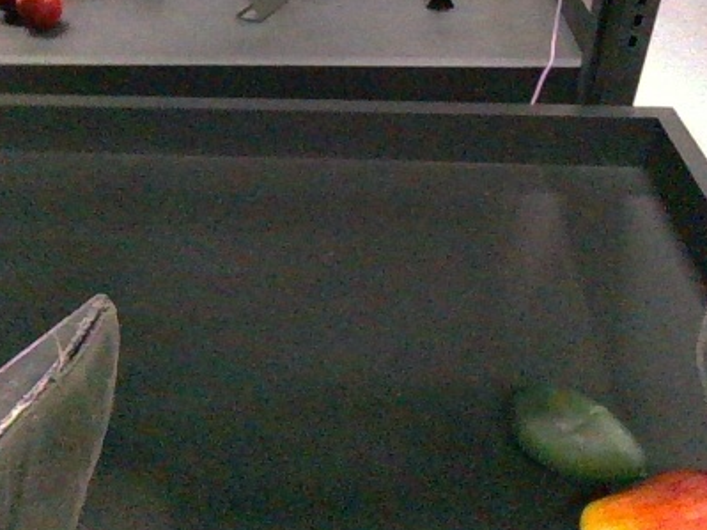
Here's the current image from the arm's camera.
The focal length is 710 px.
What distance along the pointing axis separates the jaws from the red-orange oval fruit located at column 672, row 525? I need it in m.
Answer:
Approximately 0.187m.
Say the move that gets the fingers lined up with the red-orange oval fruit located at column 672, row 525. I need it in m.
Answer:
0.190m right and 0.336m down.
